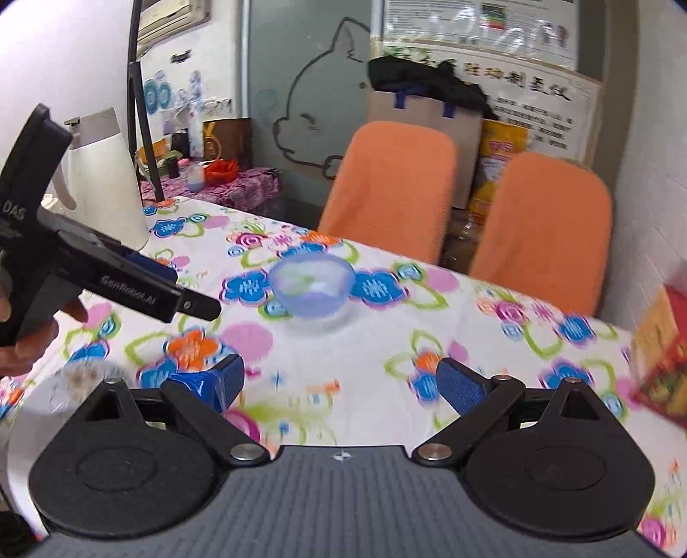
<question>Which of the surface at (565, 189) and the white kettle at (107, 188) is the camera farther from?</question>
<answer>surface at (565, 189)</answer>
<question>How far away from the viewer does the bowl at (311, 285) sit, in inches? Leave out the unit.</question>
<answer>16.2</answer>
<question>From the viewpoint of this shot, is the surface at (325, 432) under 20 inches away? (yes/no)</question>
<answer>yes</answer>
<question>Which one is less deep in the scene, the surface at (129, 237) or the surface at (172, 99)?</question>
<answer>surface at (129, 237)</answer>
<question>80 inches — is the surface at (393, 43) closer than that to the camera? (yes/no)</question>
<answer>yes</answer>
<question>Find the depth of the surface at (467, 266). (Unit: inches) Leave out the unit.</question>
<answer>41.2</answer>
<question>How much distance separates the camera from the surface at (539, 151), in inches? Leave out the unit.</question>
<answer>39.3</answer>
